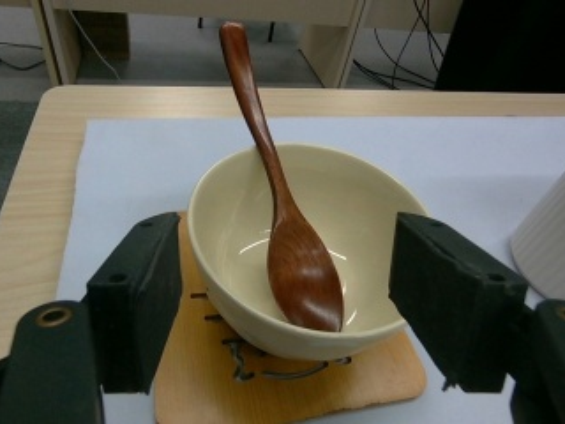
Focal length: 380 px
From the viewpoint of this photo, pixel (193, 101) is 40.6 cm away.
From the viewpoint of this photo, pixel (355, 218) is 23.5 cm away.
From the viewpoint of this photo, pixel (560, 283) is 25.1 cm away.
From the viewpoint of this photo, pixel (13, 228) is 25.2 cm away.
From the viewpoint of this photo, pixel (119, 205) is 26.0 cm away.
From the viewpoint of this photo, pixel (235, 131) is 34.7 cm away.
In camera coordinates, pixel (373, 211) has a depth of 22.7 cm.
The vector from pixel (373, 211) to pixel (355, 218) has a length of 1.2 cm.
